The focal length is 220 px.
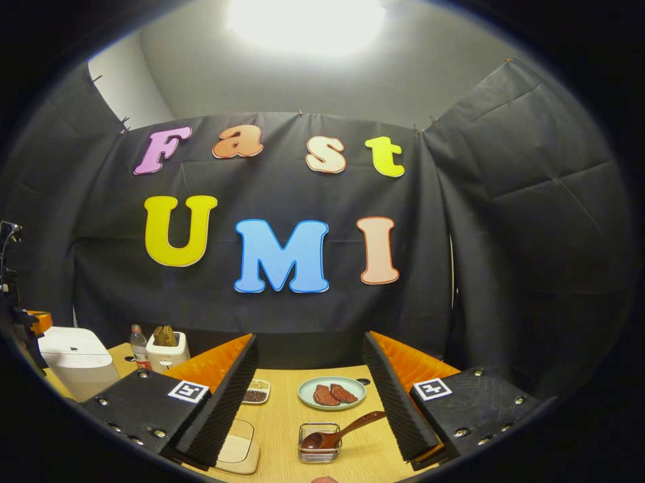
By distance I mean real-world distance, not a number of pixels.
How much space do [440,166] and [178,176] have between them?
4.438ft

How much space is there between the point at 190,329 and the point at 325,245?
0.66m

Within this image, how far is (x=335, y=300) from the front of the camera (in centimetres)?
79.4

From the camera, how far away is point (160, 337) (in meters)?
0.45

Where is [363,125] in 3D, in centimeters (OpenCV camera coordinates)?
(25.7, -78.6, 111.6)

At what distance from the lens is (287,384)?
0.55 m

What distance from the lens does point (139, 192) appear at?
741mm

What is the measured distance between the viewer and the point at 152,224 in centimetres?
71.8

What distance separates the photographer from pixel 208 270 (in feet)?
2.40

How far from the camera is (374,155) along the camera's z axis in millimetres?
1047

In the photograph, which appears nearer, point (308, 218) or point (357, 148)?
point (308, 218)

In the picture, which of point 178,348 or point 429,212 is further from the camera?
point 429,212

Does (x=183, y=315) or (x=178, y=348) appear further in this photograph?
(x=183, y=315)

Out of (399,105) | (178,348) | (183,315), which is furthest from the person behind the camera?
(399,105)

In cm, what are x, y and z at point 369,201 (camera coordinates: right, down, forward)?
(21.2, -20.4, 95.2)

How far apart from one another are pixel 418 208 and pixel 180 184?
112.1cm

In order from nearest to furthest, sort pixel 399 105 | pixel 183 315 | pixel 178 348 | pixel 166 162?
pixel 178 348, pixel 183 315, pixel 166 162, pixel 399 105

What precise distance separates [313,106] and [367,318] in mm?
2686

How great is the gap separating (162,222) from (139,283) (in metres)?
0.32

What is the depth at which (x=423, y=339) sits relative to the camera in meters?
0.80

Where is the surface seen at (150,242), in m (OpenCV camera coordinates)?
(-0.716, 0.001, 0.697)

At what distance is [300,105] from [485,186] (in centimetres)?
243.9

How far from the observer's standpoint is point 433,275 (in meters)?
0.88
